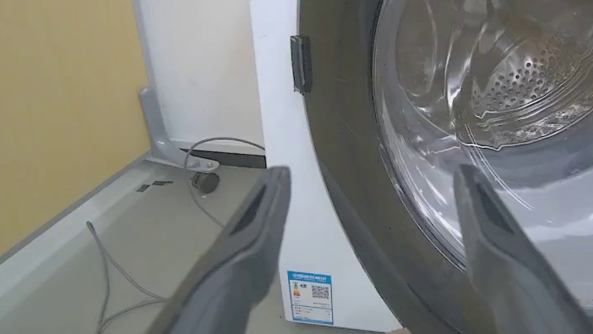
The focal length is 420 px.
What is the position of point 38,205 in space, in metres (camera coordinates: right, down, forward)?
(-0.518, 0.076, 0.941)

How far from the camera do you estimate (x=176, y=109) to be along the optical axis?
122.6 centimetres

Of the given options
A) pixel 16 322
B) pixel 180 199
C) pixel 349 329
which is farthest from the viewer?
pixel 180 199

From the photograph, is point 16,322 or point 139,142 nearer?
point 16,322

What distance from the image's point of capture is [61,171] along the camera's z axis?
97.6cm

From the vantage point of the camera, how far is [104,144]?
3.506 feet

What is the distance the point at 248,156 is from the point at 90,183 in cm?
37.7

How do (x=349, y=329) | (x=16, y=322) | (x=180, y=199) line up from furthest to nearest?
(x=180, y=199) > (x=16, y=322) > (x=349, y=329)

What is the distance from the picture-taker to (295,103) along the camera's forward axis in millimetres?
499

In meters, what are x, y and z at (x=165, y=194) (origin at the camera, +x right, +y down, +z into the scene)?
(-0.339, 0.073, 1.171)

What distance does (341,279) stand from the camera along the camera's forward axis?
62.4 centimetres

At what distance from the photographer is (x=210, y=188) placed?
1155mm

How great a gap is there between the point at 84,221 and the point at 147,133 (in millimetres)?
271

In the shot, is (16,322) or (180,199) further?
(180,199)

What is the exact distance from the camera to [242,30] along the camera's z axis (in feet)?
3.42

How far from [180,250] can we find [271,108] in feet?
1.82

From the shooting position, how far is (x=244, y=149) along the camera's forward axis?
120.6 centimetres

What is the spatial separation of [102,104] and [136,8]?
10.04 inches

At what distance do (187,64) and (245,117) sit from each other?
0.655 feet

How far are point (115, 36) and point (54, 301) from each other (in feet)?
1.92

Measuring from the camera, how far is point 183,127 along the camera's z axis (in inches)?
49.21

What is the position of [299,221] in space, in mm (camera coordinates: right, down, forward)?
(4, 76, 585)
